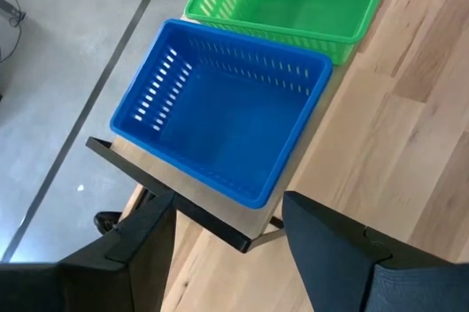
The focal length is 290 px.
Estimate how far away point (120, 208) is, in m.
1.529
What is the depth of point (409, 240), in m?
0.315
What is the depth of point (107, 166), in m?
1.641
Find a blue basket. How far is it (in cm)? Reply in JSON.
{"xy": [219, 103], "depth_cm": 27.2}
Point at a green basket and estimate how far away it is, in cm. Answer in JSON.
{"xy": [317, 21], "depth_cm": 26.7}
